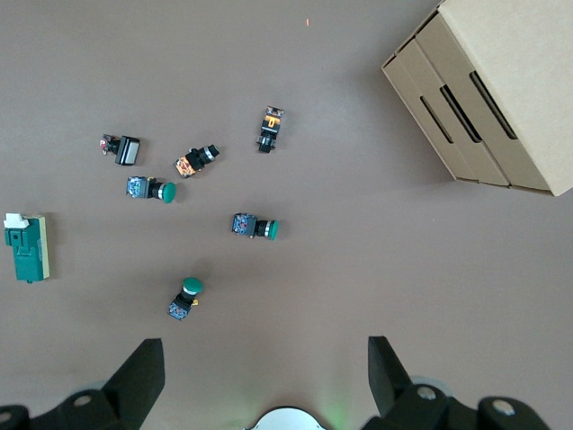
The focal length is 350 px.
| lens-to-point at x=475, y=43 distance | 35.2 cm |
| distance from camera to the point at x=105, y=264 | 67.1 cm |
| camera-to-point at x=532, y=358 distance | 67.9 cm |
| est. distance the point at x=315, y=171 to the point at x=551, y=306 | 52.5 cm |
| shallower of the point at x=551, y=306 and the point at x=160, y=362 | The point at x=160, y=362 |
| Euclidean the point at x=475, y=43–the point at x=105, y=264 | 68.5 cm |
